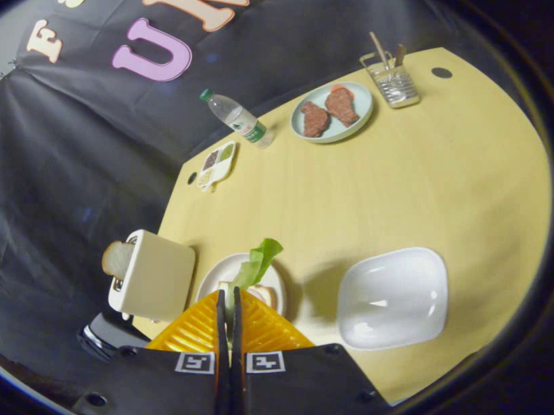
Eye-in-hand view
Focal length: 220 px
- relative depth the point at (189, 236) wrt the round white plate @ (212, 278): 183 mm
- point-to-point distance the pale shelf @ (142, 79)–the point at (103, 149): Not found
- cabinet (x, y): Not in the image
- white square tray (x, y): (393, 298)
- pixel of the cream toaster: (153, 278)
